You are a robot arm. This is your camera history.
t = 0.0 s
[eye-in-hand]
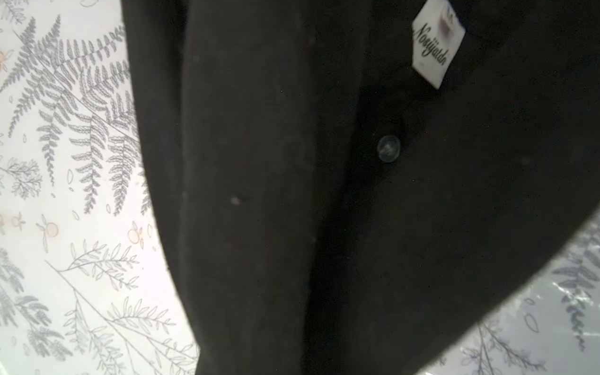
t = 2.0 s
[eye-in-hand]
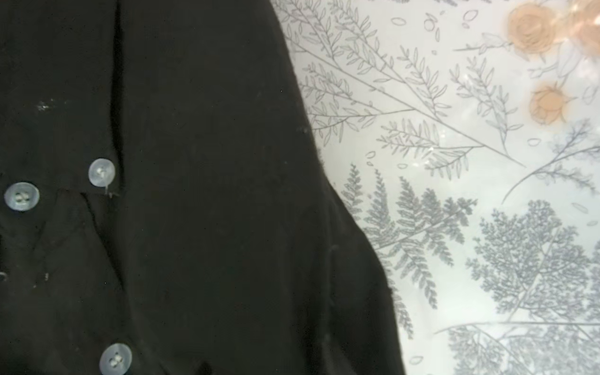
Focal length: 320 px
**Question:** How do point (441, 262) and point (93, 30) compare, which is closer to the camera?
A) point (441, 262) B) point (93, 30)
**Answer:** B) point (93, 30)

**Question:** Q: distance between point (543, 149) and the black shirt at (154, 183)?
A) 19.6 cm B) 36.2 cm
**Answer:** A) 19.6 cm

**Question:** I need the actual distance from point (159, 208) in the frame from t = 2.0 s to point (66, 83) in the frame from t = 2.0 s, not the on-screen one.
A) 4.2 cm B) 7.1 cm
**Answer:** B) 7.1 cm

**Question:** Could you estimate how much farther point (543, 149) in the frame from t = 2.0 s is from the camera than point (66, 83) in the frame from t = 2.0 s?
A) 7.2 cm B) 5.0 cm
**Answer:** B) 5.0 cm

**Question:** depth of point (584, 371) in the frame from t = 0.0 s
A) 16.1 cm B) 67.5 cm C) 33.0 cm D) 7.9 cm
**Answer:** A) 16.1 cm

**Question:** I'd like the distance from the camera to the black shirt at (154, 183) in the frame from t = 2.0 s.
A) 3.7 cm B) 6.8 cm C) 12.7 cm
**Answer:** C) 12.7 cm

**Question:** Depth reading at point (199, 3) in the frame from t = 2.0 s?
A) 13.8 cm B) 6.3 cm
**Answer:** A) 13.8 cm

